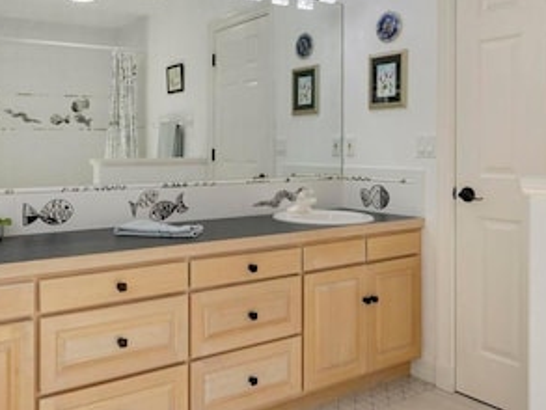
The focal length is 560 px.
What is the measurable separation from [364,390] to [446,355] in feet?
1.43

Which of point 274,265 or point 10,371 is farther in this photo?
point 274,265

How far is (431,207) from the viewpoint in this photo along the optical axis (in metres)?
2.87

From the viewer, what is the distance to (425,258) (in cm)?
291

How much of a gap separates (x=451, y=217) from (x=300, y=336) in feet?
3.15

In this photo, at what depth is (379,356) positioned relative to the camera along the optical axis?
2.73 m

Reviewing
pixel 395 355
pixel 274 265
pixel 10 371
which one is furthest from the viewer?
pixel 395 355

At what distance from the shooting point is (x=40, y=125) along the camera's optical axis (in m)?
2.26

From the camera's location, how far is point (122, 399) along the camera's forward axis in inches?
75.9

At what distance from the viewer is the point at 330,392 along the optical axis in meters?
2.65

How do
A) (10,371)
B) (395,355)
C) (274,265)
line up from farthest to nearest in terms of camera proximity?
(395,355) > (274,265) > (10,371)

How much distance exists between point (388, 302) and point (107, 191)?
4.66 ft

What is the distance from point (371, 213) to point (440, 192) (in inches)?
16.1

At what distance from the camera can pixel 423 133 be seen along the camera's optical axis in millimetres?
2865

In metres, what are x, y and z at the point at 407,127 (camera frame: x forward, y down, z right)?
(2.94, -0.40, 0.68)

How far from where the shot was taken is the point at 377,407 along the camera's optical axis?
8.74ft

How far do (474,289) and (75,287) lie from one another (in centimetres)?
184

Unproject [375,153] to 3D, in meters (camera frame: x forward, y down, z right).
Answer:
(3.11, -0.28, 0.55)

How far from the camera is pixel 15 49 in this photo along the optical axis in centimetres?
218

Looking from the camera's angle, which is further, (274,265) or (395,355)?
(395,355)

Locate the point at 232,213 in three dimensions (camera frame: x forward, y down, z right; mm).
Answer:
(2883, 38, -218)

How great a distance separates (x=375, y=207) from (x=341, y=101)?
64 cm

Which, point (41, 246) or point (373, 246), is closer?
point (41, 246)
